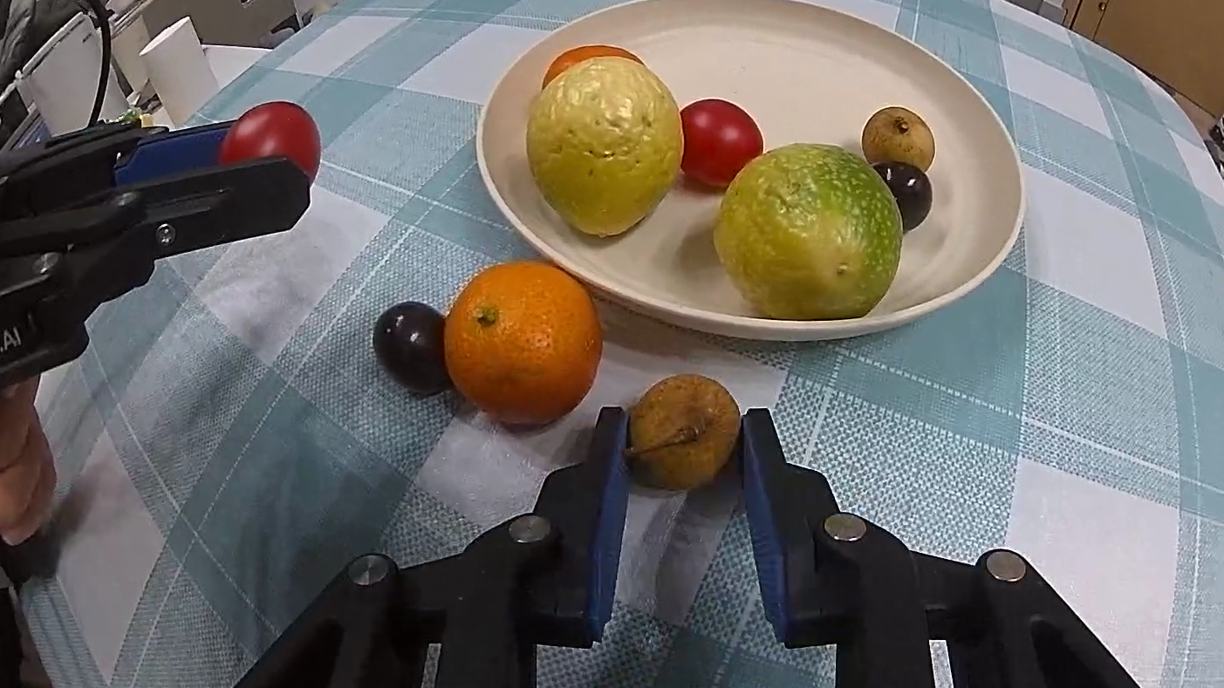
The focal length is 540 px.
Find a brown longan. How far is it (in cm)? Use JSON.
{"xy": [683, 432], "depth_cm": 11.4}
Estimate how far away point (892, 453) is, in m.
0.137
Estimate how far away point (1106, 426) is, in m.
0.139
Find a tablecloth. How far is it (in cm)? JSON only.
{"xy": [1049, 391], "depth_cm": 14.8}
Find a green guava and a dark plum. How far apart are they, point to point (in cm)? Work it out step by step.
Green guava: pixel (809, 242), depth ~ 12.1 cm
Dark plum: pixel (412, 346), depth ~ 13.0 cm
Gap across the image ~ 10.5 cm
Depth gap = 13.0 - 12.1 = 0.9 cm
Total distance = sqrt(gap across the image**2 + depth gap**2) = sqrt(10.5**2 + 0.9**2) = 10.5 cm
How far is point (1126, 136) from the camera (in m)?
0.255
